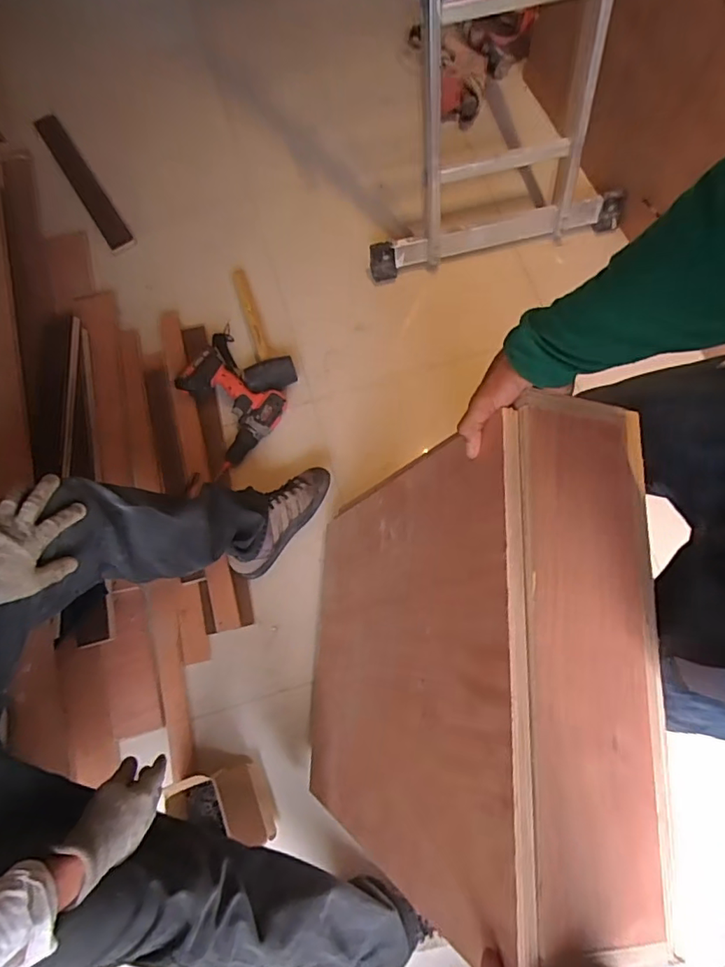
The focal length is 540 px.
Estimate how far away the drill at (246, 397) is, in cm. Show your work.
Opposite edges: (225, 333), (216, 478)
Physical span ≈ 32.2 cm
Span in the image = √((225 − 216)² + (478 − 333)²) = 145 px
Depth = focal length × physical span / span in the image = 540 × 32.2 / 145 = 119.9 cm
